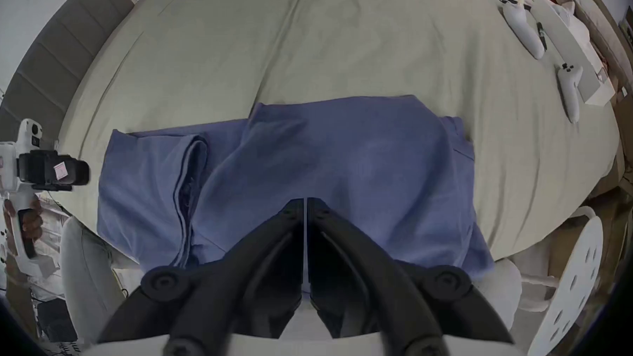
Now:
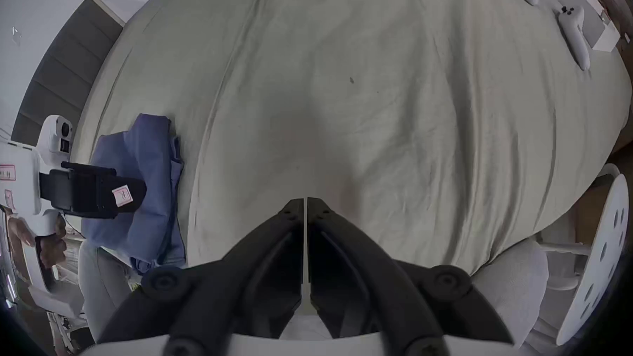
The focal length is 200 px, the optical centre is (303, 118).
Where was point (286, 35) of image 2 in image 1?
[319, 53]
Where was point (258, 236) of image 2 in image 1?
on the gripper
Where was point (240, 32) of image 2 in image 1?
[272, 40]
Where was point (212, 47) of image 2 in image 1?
[242, 49]
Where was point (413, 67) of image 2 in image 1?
[430, 104]
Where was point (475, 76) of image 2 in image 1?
[479, 119]
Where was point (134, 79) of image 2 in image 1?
[149, 64]
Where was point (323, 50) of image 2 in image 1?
[354, 75]
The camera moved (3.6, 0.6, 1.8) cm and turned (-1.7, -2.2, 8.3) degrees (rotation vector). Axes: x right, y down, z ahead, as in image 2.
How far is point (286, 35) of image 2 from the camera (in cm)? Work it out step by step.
Match in image 1: (319, 53)
Lens distortion: small
Corrected for the turn = (319, 53) rotated by (1.7, 2.2, -8.3) degrees = (317, 44)
Disparity in x = 317 - 286 = 31 px
Pixels from centre = 317 - 303 = 14 px
Depth = (focal length * move right - pixels from centre * move ahead) / disparity = (200 * 3.6 - 14 * 1.8) / 31 = (720 - 25.2) / 31 = 694.8 / 31 = 22.4 cm
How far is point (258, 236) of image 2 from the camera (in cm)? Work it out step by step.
Match in image 1: it moves with the camera, so can't triangulate
Depth: about 6.7 cm
